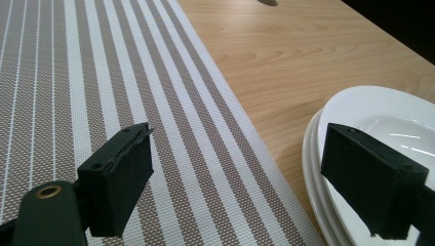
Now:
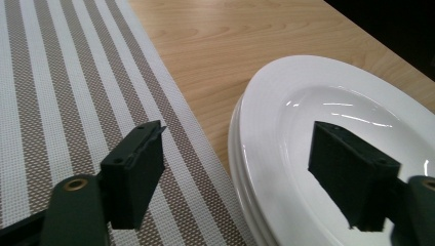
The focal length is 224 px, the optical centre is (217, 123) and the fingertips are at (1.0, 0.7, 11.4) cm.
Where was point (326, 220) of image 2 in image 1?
out of view
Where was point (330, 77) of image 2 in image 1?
[393, 108]
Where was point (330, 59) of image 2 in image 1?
[390, 89]
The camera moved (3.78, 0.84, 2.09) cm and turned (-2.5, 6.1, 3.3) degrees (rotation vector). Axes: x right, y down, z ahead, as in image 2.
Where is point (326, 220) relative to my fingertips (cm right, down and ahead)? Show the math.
Match in image 1: out of view, so can't triangulate
Depth ≈ 15.6 cm
Right of the camera ≈ 7.7 cm
Down from the camera ≈ 6.9 cm
From the fingertips = (right, down, depth) - fingertips = (7.7, 6.9, 15.6) - (1.0, 0.7, 11.4) = (6.7, 6.2, 4.2) cm
Between the fingers? no
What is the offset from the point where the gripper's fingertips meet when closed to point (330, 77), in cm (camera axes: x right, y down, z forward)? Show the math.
Match in image 1: (393, 108)
Lens distortion: small
With the camera's turn undone = (393, 108) rotated by (2.5, -6.1, -3.3) degrees = (357, 91)
Disparity in x = 357 - 330 = 27 px
Pixels from centre = 357 - 217 = 140 px
Depth = (focal length × move right - pixels from centre × move ahead) / disparity = (224 × 3.78 - 140 × 2.09) / 27 = (846.72 - 292.6) / 27 = 554.12 / 27 = 20.5 cm
Right of the camera ≈ 10.5 cm
Down from the camera ≈ -4.2 cm
From the fingertips = (right, down, depth) - fingertips = (10.5, -4.2, 20.5) - (1.0, 0.7, 11.4) = (9.5, -4.9, 9.1) cm
Between the fingers? no
